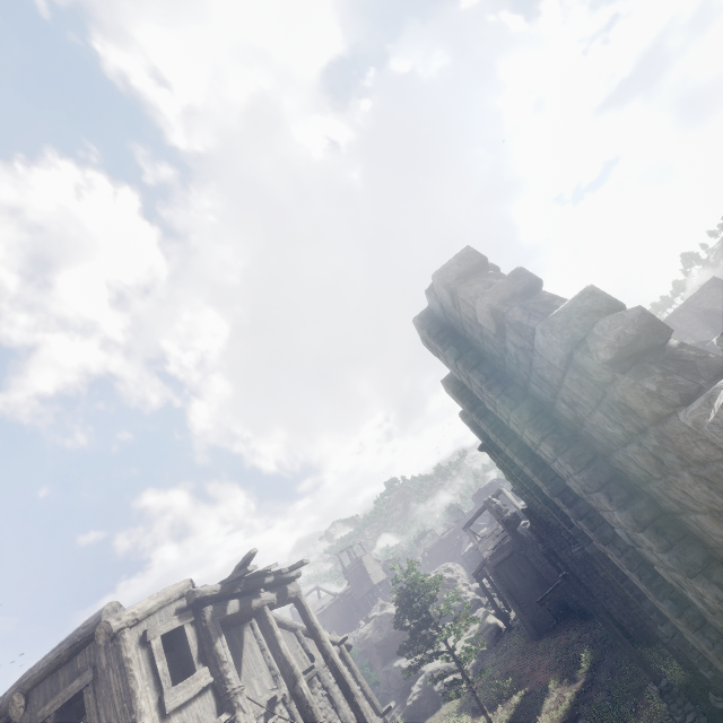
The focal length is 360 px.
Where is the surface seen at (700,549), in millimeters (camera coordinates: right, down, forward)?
(4395, 2435, 4680)

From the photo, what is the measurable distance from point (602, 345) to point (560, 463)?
132 inches

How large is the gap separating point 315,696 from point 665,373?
15.9 metres

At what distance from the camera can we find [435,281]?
5652mm

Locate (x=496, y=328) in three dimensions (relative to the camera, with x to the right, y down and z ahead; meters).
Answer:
(1.83, -0.45, 4.90)

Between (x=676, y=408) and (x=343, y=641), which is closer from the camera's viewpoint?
(x=676, y=408)

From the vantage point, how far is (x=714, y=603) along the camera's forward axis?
15.0 ft

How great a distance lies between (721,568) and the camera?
456cm

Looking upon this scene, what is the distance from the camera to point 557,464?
20.3 feet

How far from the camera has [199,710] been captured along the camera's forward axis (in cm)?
730

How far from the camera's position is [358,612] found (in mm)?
51438

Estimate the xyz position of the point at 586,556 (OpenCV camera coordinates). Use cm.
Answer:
(807, 697, 1294)

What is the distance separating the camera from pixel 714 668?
34.3 ft

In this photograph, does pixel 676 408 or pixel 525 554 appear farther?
pixel 525 554

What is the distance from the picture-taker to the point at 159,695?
6902 mm

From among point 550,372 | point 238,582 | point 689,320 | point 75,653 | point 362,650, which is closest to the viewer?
point 550,372

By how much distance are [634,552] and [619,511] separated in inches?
174

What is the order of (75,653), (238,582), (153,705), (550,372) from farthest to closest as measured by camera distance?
(238,582)
(75,653)
(153,705)
(550,372)

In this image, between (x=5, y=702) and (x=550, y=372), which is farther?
(x=5, y=702)

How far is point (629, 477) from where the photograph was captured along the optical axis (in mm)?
5012

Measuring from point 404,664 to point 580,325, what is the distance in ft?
122

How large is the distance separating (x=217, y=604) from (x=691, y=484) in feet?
33.5

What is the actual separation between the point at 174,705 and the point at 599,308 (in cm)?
983
